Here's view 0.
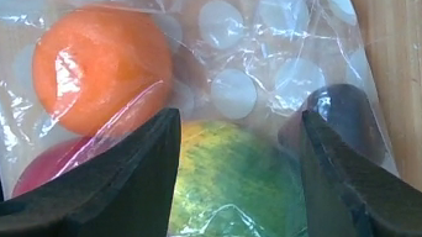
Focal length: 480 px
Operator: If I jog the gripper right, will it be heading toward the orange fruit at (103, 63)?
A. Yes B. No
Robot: B. No
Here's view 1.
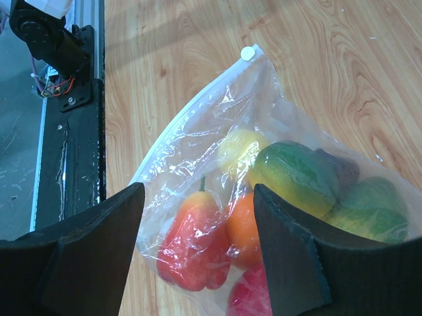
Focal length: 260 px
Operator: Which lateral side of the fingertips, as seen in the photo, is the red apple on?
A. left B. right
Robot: B. right
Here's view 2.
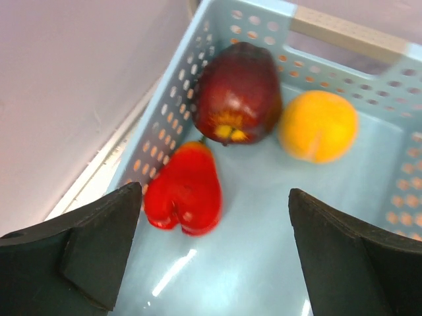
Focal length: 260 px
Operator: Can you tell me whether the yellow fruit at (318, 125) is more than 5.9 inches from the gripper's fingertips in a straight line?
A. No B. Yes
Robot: A. No
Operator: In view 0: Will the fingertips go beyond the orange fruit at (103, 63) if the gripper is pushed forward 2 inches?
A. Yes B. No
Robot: B. No
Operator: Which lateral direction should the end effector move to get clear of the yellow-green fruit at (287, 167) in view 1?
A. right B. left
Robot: B. left
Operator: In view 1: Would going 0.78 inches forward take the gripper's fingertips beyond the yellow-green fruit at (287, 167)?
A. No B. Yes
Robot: A. No
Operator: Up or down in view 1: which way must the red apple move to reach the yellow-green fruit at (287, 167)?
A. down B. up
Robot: B. up
